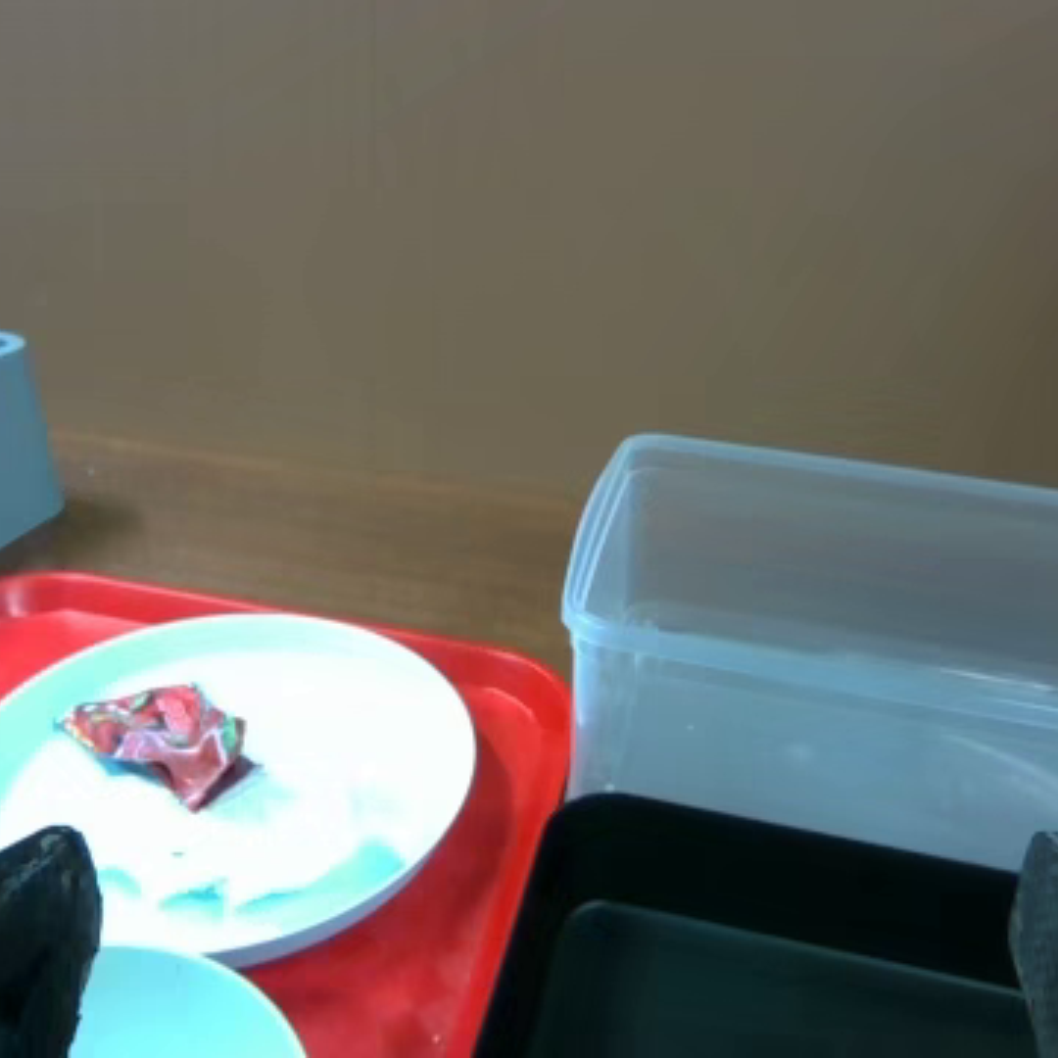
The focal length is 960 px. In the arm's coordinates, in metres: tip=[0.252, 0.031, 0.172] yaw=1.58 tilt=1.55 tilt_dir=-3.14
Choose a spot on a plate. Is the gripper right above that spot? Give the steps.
Plate: pixel (324, 827)
Where the gripper would land: below the picture
Offset right in the picture ≈ -0.069 m
Offset up in the picture ≈ 0.194 m
Picture right, in the arm's axes = (cos(yaw), sin(yaw)) = (cos(1.58), sin(1.58)) = (-0.009, 1.000)
Picture up, in the arm's axes = (-sin(yaw), cos(yaw)) = (-1.000, -0.009)
Move = offset right · picture right + offset up · picture up = -0.069 · (-0.009, 1.000) + 0.194 · (-1.000, -0.009) = (-0.193, -0.071) m
New position = tip + move = (0.252, 0.031) + (-0.193, -0.071) = (0.059, -0.040) m
Distance to move = √((-0.193)² + (-0.071)²) = 0.206 m
Lined up (within 0.02 m)? 0.206 ≥ 0.02, so no
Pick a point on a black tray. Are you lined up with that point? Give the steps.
Black tray: pixel (724, 936)
Where the gripper would land: below the picture
Offset right in the picture ≈ 0.071 m
Offset up in the picture ≈ 0.158 m
Picture right, in the arm's axes = (cos(yaw), sin(yaw)) = (cos(1.58), sin(1.58)) = (-0.009, 1.000)
Picture up, in the arm's axes = (-sin(yaw), cos(yaw)) = (-1.000, -0.009)
Move = offset right · picture right + offset up · picture up = 0.071 · (-0.009, 1.000) + 0.158 · (-1.000, -0.009) = (-0.159, 0.070) m
New position = tip + move = (0.252, 0.031) + (-0.159, 0.070) = (0.093, 0.101) m
Distance to move = √((-0.159)² + 0.070²) = 0.174 m
Lined up (within 0.02 m)? 0.174 ≥ 0.02, so no
